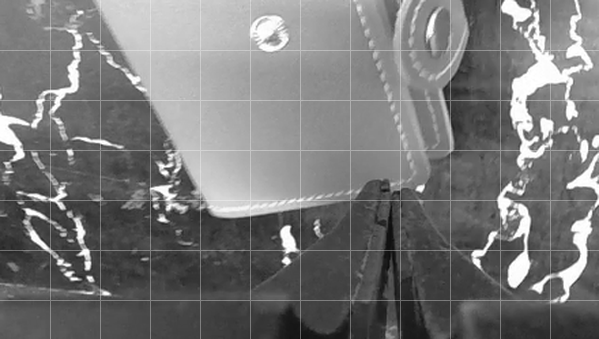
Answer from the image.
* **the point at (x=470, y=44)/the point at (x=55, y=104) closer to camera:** The point at (x=470, y=44).
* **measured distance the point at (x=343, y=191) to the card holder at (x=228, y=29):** 50 mm.
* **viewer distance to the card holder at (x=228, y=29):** 138 mm.
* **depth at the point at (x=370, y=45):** 128 mm.
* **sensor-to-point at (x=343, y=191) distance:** 154 mm.
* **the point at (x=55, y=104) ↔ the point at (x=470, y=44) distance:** 131 mm.
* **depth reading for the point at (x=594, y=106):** 155 mm.
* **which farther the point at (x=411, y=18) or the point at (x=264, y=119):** The point at (x=264, y=119).
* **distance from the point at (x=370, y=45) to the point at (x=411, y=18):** 17 mm.
